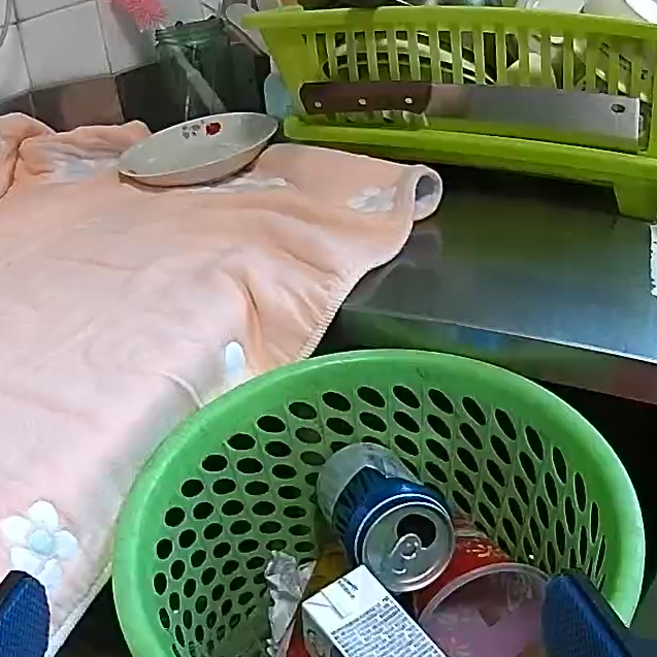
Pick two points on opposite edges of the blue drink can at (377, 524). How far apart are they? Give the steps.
Physical span ≈ 5.7 cm
Edge pixels: (350, 557), (416, 480)
Span in pixels = √((416 − 350)² + (557 − 480)²) = 101 px
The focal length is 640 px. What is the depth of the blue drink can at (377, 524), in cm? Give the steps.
Depth = focal length × physical span / span in pixels = 640 × 5.7 / 101 = 36.1 cm
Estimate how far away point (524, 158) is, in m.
0.488
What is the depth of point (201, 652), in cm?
35.7
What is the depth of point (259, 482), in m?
0.425
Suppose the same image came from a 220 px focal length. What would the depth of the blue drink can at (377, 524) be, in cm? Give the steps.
Depth = focal length × physical span / span in pixels = 220 × 5.7 / 101 = 12.4 cm
